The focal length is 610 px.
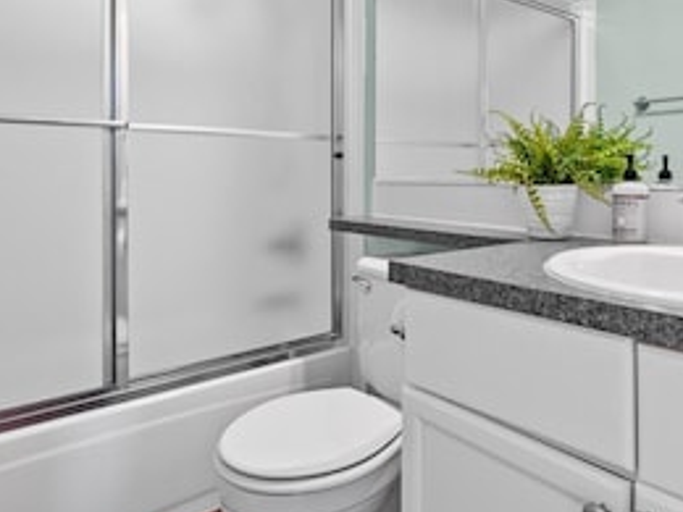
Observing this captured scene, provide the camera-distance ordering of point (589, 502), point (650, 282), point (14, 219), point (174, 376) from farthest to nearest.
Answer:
point (174, 376) → point (14, 219) → point (650, 282) → point (589, 502)

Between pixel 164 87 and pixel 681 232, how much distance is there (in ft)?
4.69

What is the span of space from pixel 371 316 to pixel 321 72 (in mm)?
914

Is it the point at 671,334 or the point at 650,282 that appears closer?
the point at 671,334

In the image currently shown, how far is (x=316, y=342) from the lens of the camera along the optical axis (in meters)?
2.20

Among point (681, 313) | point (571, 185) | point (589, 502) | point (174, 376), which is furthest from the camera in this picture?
point (174, 376)

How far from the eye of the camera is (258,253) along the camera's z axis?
6.68 feet

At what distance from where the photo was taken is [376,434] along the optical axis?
4.53 feet

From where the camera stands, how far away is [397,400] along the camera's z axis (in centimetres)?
163

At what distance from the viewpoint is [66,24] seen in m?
1.61

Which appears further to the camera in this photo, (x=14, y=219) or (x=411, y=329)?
(x=14, y=219)

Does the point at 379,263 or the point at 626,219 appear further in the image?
the point at 379,263

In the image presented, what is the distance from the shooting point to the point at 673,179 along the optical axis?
46.7 inches

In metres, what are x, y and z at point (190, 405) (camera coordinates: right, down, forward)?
(-0.42, 0.42, 1.88)

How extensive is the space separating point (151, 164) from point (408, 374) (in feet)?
3.59

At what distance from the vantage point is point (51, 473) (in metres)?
1.67

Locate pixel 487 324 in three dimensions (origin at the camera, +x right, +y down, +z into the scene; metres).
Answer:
(0.22, 0.09, 0.89)

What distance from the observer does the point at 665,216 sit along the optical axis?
3.91 ft

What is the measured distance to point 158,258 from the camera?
185 cm

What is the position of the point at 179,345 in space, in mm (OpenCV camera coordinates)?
(-465, 247, 1908)

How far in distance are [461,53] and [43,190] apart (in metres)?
1.19

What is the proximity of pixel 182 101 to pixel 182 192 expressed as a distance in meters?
0.28

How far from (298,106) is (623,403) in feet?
5.15
